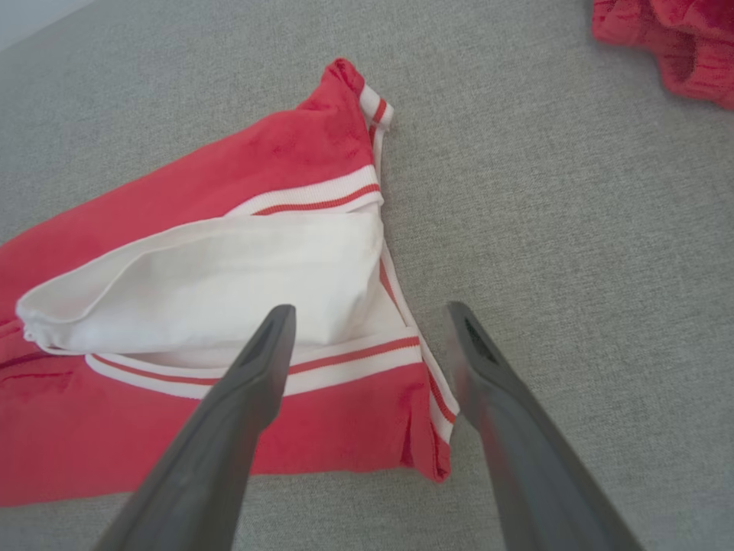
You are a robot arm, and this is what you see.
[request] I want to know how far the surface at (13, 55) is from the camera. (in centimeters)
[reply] The surface at (13, 55) sits about 33.0 cm away.
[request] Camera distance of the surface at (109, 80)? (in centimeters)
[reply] 26.5 cm from the camera.
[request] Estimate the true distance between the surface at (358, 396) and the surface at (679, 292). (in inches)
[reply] 5.3 in or so.
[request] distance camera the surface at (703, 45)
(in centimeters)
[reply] It's roughly 14.1 cm from the lens.
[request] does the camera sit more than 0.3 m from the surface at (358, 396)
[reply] No.
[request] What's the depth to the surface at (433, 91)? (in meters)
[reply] Its depth is about 0.191 m.
